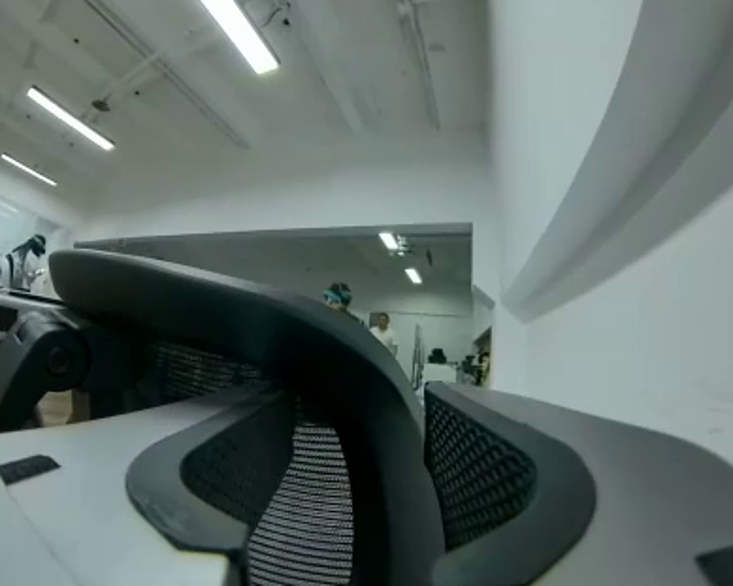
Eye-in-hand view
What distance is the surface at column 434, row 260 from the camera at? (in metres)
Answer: Looks like 6.3 m.
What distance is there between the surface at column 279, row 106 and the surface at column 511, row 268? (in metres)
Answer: Somewhere around 2.8 m.
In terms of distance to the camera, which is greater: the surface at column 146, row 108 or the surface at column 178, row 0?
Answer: It would be the surface at column 146, row 108.
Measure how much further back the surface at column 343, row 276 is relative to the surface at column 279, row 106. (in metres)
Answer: By about 3.9 m.
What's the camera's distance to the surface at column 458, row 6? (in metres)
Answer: The surface at column 458, row 6 sits about 1.2 m away.
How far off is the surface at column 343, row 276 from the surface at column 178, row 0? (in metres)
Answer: I get 5.7 m.
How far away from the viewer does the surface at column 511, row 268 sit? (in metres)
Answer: It's 1.4 m away.
